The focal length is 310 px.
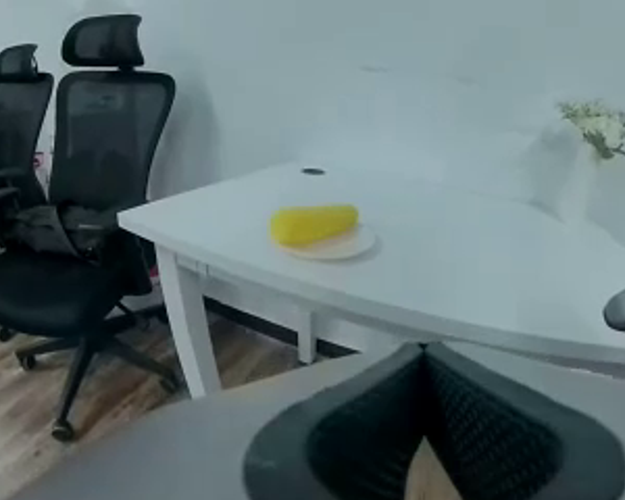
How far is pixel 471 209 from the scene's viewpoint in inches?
26.34

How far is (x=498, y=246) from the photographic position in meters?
0.484

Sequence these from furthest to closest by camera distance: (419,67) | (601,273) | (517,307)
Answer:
(419,67) > (601,273) > (517,307)

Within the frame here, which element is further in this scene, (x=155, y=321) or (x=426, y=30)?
(x=155, y=321)

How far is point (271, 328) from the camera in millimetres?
1411

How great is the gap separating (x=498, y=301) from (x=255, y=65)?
104.2 cm

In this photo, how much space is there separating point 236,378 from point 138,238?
0.614 m

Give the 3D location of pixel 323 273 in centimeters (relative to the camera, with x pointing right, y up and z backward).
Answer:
(1.4, -3.1, -40.9)

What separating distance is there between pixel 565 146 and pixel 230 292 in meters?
1.404

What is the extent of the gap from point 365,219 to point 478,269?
0.237 meters

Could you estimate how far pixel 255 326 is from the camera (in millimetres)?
1454

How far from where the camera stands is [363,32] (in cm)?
77.9

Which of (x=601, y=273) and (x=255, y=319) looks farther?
(x=255, y=319)

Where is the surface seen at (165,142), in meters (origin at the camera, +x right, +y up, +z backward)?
(-0.649, 0.432, -1.328)

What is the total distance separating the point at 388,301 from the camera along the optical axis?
0.354 meters

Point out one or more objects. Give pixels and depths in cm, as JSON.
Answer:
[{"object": "plate", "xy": [332, 246], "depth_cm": 46.7}]

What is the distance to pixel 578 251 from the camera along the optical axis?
0.466m

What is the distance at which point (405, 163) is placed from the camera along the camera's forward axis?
2.867ft
